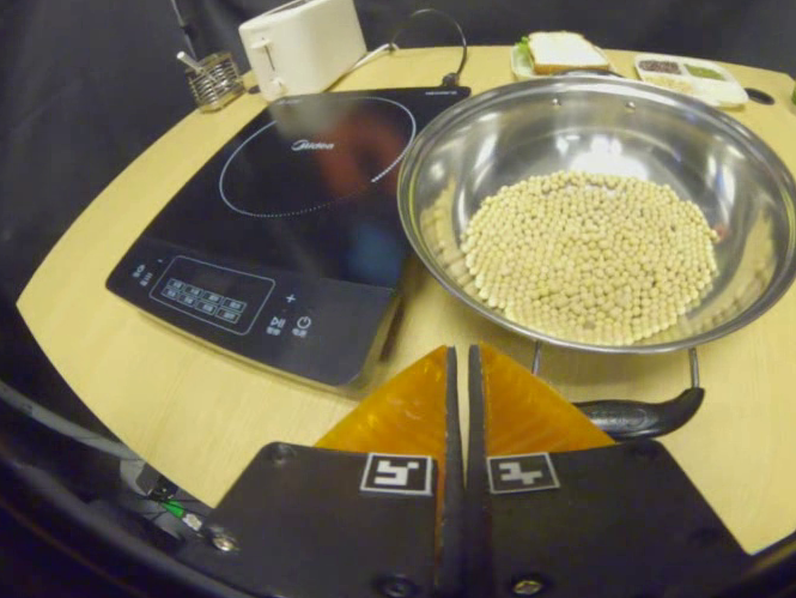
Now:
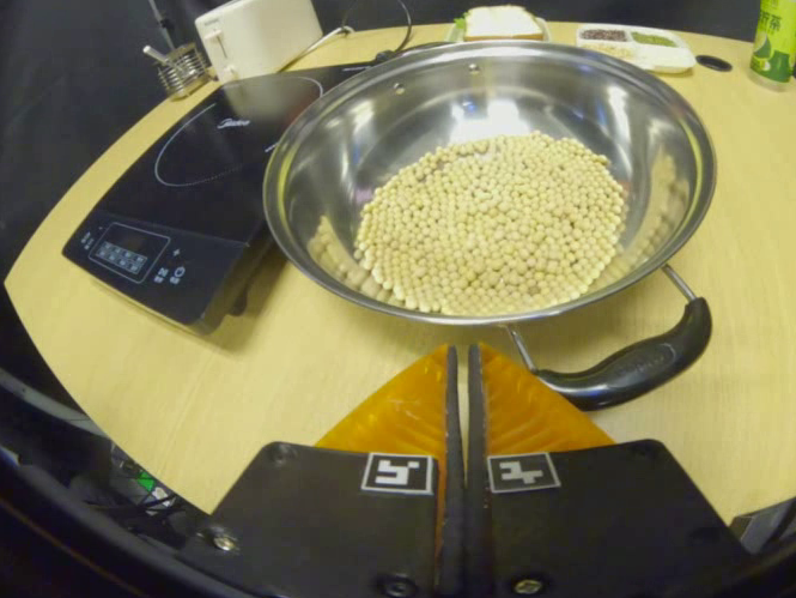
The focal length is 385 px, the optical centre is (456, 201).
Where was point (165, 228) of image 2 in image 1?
[263, 268]
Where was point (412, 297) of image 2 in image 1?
[570, 336]
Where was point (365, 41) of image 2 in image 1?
[416, 61]
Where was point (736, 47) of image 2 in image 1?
[776, 80]
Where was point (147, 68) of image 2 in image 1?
[176, 76]
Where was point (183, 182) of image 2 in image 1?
[268, 212]
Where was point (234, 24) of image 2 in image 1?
[285, 34]
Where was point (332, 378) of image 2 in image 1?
hidden
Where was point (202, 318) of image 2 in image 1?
[355, 378]
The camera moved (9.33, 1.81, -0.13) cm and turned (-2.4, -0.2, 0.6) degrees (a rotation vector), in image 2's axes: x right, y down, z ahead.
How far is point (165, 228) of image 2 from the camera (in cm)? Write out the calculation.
Match in image 1: (263, 268)
Lens distortion: too large to triangulate
Depth ≈ 22.9 cm
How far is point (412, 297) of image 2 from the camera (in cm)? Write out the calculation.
Match in image 1: (570, 336)
Lens distortion: too large to triangulate
Depth ≈ 21.1 cm
